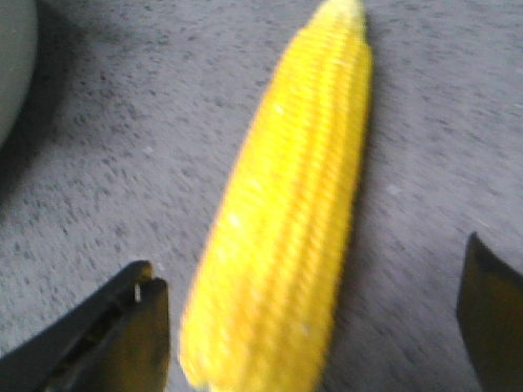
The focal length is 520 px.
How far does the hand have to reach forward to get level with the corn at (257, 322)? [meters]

~0.042 m.

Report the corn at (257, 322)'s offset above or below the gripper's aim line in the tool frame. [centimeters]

4.1 cm down.

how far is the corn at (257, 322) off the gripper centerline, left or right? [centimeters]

1.7 cm to the left.

